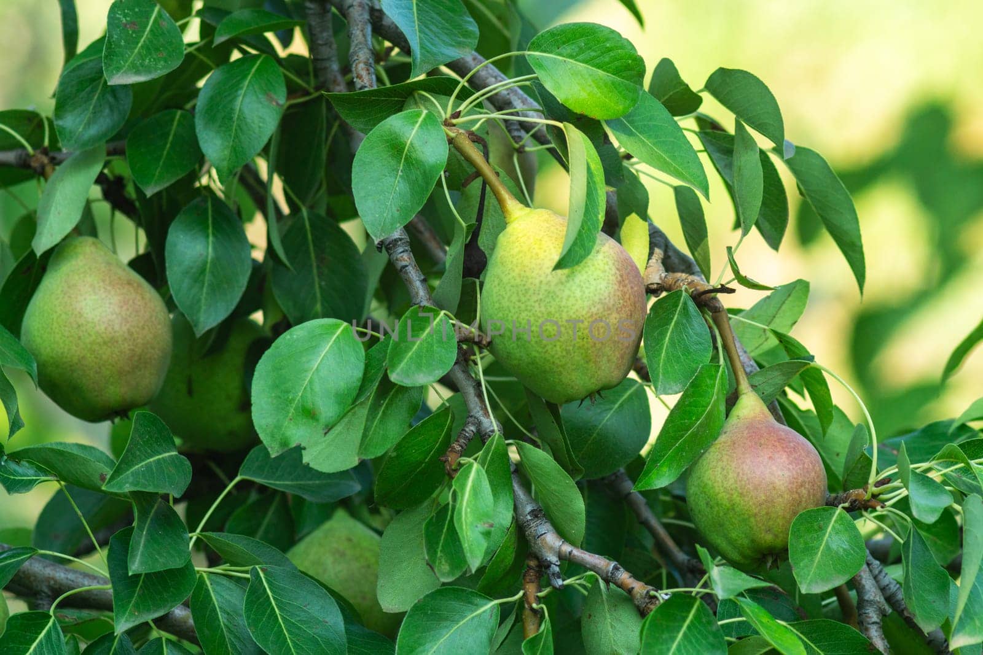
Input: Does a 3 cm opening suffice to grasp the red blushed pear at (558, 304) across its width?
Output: no
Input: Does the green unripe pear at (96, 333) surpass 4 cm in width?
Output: yes
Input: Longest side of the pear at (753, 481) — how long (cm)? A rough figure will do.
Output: approx. 10 cm
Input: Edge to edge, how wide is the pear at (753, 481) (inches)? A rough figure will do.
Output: approx. 2 in
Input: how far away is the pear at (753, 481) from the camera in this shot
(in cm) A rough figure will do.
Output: approx. 55 cm
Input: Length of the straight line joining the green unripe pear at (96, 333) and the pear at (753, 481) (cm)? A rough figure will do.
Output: approx. 30 cm
